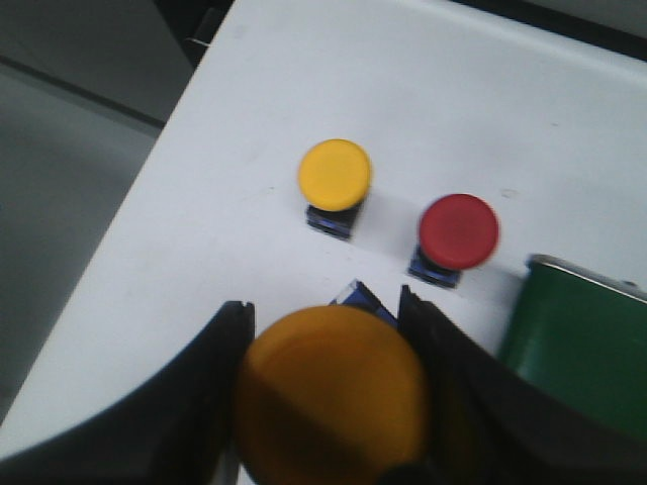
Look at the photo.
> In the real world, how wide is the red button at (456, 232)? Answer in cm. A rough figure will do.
4 cm
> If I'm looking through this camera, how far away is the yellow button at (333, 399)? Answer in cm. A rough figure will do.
9 cm
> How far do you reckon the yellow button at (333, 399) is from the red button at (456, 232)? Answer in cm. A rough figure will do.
16 cm
